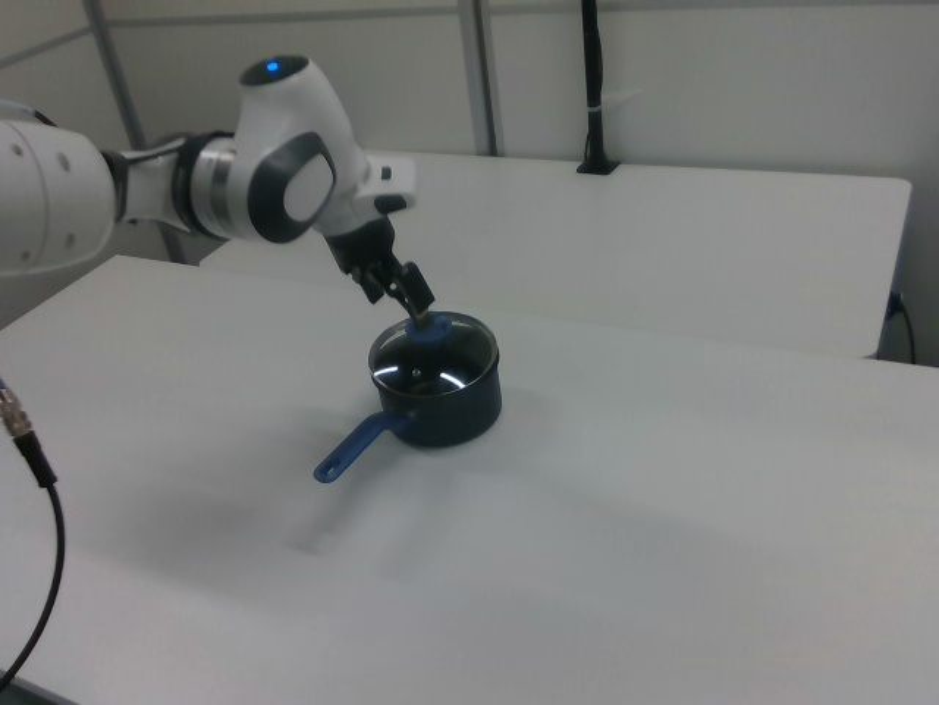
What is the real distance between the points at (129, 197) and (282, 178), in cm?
14.2
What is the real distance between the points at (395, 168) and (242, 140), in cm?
17.8
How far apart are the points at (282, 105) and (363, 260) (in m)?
0.210
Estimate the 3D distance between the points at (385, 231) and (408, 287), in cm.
6.7
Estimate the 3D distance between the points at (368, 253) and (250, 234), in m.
0.171
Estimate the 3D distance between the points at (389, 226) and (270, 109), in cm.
21.1
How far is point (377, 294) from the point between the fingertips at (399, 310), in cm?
4.3
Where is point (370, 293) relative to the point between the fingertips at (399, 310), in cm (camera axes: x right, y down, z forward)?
-3.8, -2.3, 1.3
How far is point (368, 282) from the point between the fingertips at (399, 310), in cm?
5.2
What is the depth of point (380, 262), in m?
0.998
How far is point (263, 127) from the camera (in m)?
0.828
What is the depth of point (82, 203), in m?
0.644
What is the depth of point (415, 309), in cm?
101.6
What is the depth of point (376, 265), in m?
1.009
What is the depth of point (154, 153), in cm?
85.9
